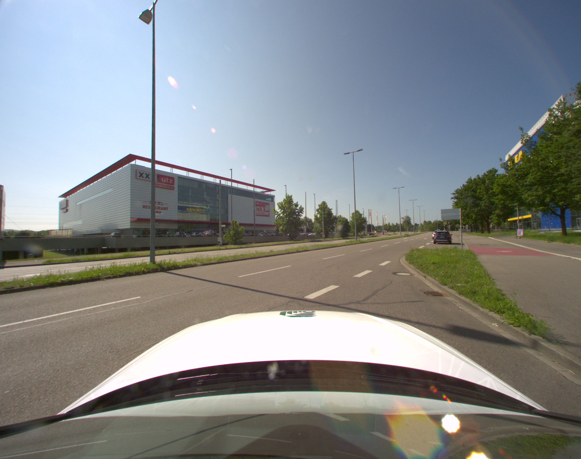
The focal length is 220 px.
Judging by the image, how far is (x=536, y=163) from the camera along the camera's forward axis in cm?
2256

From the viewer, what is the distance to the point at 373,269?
9006 mm

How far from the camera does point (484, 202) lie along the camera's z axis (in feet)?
161

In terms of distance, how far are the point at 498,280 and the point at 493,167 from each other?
63.3 meters

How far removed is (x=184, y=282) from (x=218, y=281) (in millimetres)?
1097

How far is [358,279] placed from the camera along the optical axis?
7091 millimetres

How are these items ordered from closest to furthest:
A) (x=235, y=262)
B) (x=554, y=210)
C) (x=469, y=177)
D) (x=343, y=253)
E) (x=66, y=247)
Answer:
1. (x=235, y=262)
2. (x=343, y=253)
3. (x=66, y=247)
4. (x=554, y=210)
5. (x=469, y=177)

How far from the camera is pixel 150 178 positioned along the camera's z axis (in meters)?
9.75

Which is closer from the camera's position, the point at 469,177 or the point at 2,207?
the point at 2,207

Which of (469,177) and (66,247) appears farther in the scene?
(469,177)

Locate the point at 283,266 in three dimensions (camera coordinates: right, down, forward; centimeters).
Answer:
(-51, 177, 1028)

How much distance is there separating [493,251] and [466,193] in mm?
47727

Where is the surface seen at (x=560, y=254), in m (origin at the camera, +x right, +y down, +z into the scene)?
(14.17, 1.36, 11.58)

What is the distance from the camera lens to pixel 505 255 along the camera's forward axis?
478 inches

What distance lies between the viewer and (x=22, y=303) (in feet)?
16.8

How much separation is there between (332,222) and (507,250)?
44.3 meters

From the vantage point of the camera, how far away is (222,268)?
32.5ft

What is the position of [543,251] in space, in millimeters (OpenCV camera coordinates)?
(15227, 1411, 13280)

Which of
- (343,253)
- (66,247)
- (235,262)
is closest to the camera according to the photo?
(235,262)

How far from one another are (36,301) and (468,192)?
6854cm

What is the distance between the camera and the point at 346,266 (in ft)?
32.5

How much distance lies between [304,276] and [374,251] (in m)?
11.6

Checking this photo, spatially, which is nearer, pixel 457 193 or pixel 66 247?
pixel 66 247
